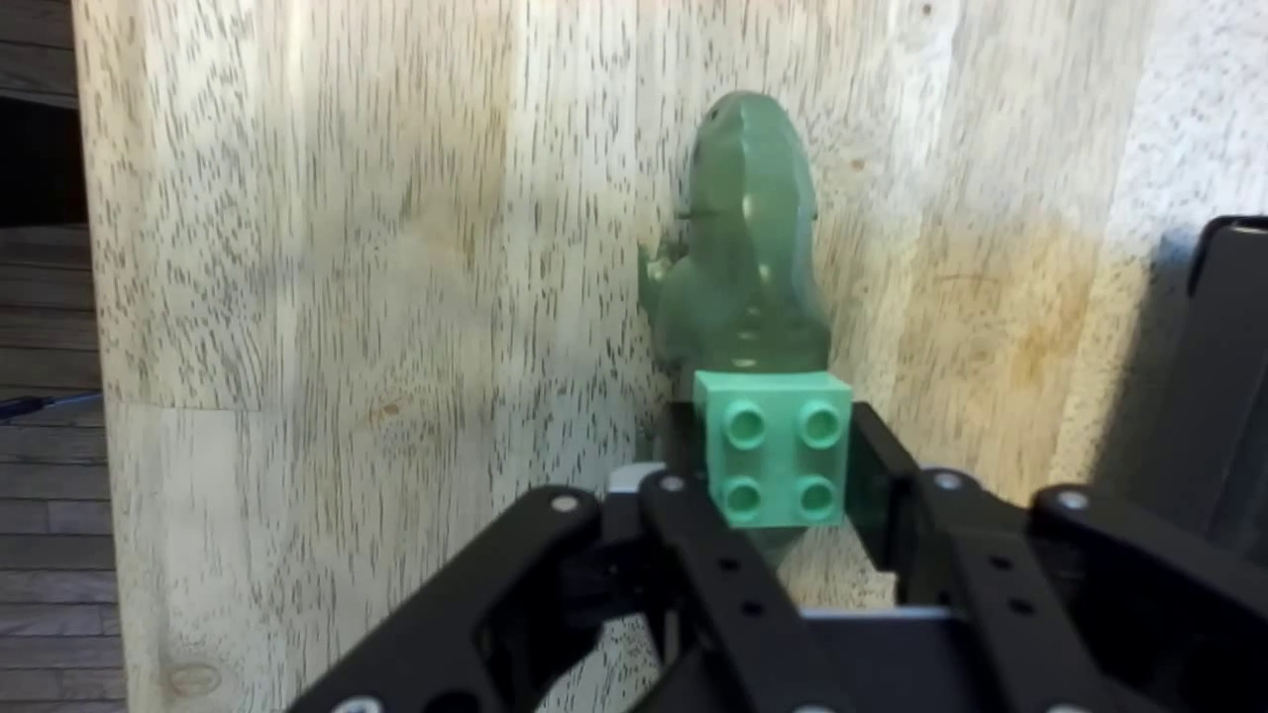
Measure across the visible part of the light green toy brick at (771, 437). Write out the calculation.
Physical span ≈ 3.3 cm
Edges: (771, 527), (772, 374)
Span in the image = √((772 - 771)² + (527 - 374)²) = 153 px
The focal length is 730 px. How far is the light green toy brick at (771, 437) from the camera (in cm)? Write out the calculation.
Distance from the camera = focal length · physical span / span in the image = 730 · 3.3 / 153 = 15.7 cm
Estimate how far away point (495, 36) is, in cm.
19.3
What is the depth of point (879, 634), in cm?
9.2
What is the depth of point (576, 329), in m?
0.22
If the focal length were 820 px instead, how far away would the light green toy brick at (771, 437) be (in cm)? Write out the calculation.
Distance from the camera = focal length · physical span / span in the image = 820 · 3.3 / 153 = 17.7 cm
